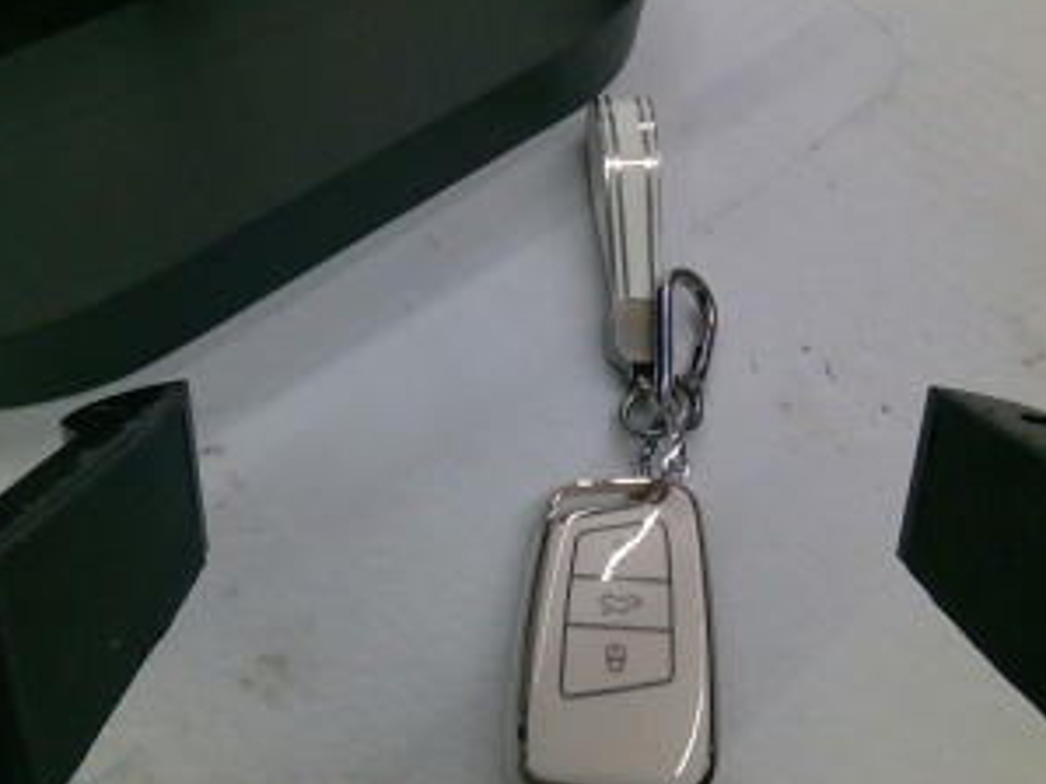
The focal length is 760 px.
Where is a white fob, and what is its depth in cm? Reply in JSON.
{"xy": [613, 687], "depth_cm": 15.2}
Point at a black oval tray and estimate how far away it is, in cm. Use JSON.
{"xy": [64, 141], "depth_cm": 23.4}
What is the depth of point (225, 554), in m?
0.178
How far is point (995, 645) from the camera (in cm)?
8.2
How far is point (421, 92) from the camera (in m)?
0.250
